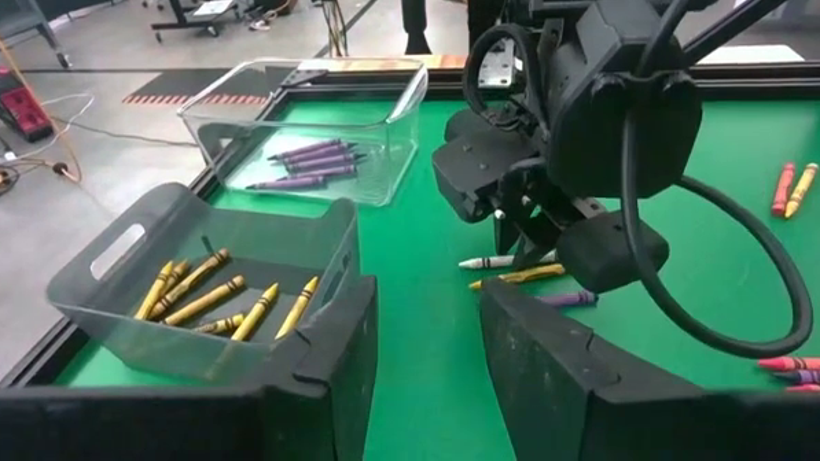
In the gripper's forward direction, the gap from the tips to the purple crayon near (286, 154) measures 38.5 centimeters.
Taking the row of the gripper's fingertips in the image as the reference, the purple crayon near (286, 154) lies above it.
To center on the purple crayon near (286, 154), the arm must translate left.
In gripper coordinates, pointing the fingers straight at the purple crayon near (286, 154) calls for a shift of 12.5 centimeters to the left and 4.5 centimeters down.
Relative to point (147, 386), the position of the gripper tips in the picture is higher.
